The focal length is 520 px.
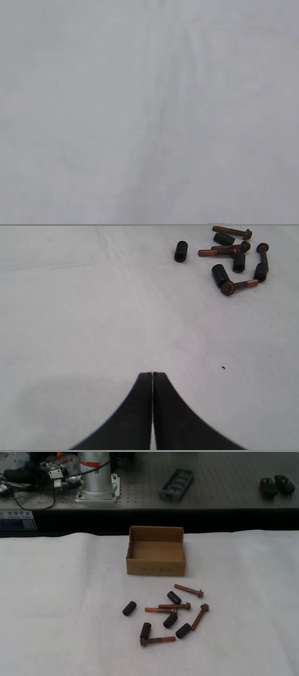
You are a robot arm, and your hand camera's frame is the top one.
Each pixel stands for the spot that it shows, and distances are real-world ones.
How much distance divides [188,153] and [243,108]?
0.145 feet

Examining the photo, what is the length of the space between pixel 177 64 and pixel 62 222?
4.54 inches

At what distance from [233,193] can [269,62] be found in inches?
3.68

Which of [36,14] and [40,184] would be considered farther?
[36,14]

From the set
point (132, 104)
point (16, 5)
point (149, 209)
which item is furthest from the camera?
point (16, 5)

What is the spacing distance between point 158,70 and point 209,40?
0.139 ft

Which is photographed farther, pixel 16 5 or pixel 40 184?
pixel 16 5

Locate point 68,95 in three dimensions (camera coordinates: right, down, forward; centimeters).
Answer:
(-4.2, -0.9, 26.9)

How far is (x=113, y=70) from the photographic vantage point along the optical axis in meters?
0.284

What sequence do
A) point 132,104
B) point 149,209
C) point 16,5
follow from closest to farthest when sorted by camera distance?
point 149,209 → point 132,104 → point 16,5

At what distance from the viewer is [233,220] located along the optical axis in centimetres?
23.6

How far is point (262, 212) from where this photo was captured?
24.1cm

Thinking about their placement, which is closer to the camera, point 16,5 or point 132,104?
point 132,104

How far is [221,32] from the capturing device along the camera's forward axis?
0.316 metres

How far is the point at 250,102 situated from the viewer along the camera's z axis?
0.283m

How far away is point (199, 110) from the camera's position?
0.275 metres

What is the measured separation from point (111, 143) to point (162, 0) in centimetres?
11.6

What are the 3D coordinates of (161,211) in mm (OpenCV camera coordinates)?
(5, 45, 234)

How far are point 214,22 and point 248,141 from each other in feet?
0.293

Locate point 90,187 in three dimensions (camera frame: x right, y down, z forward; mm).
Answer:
(-27, 34, 237)

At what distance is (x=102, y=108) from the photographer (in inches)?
10.51

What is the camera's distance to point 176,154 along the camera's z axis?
0.836 ft

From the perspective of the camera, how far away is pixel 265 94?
0.946ft
